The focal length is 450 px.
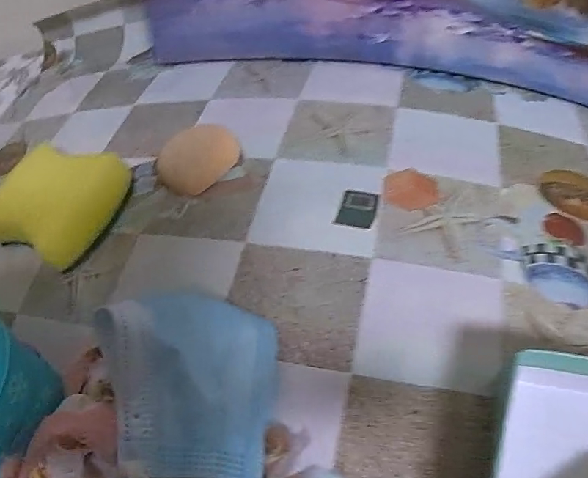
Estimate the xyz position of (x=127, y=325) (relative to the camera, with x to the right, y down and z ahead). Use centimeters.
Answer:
(-6.2, 2.9, 15.6)

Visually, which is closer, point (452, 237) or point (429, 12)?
point (452, 237)

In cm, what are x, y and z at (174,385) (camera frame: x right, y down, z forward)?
(-4.4, 5.2, 15.4)

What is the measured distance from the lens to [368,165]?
26.0 cm

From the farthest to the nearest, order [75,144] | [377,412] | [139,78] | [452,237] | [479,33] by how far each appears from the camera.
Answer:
[139,78], [75,144], [479,33], [452,237], [377,412]

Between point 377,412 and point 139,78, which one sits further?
point 139,78

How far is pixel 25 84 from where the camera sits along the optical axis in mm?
420

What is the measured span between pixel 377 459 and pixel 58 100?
0.403 metres

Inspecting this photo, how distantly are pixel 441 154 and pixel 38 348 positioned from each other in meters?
0.257

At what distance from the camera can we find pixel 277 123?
0.292 meters

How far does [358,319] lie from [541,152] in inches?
6.64

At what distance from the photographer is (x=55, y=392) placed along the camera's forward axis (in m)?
0.157

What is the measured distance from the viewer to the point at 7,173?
322 mm

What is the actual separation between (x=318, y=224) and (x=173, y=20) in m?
0.234

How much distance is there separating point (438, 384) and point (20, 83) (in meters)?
0.512

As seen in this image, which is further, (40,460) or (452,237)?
(452,237)

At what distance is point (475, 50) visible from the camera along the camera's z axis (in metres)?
0.293

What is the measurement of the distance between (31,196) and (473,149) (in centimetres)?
27.2

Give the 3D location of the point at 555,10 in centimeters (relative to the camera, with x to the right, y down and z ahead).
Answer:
(17.4, -17.6, 25.2)

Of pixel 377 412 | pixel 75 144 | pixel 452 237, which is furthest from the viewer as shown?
pixel 75 144

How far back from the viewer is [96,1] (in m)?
0.361

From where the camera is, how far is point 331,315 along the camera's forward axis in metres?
0.206

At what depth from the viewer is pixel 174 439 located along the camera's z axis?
0.148 m
